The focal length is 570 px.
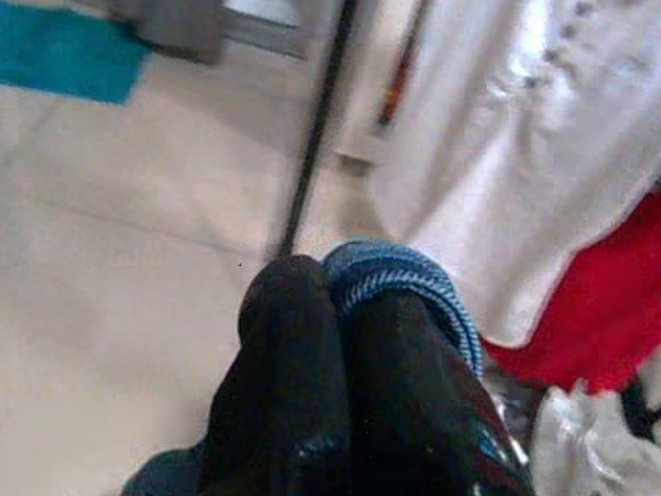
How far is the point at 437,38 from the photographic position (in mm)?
691

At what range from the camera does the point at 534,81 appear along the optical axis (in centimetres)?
58.5

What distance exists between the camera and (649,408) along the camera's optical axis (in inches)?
40.90

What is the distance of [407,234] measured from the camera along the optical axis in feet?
2.565

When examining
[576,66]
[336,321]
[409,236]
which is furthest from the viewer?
[409,236]

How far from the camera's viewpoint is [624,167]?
1.809ft

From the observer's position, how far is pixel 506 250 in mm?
693

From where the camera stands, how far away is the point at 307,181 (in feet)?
2.440

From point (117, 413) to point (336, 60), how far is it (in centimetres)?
58.4

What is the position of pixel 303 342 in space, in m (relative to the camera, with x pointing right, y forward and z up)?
(-0.003, 0.065, -0.011)

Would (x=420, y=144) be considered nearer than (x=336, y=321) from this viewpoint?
No

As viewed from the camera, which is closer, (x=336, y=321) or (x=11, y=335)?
(x=336, y=321)

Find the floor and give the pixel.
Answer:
(7, 272)

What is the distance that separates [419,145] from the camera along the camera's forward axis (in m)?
0.751

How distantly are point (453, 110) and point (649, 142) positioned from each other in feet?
0.720

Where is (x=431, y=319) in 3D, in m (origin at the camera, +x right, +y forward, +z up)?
(0.013, 0.076, -0.009)

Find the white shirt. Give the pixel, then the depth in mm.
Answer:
(552, 91), 575 mm

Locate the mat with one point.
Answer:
(21, 46)

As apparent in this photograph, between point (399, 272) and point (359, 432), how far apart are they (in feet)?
0.080
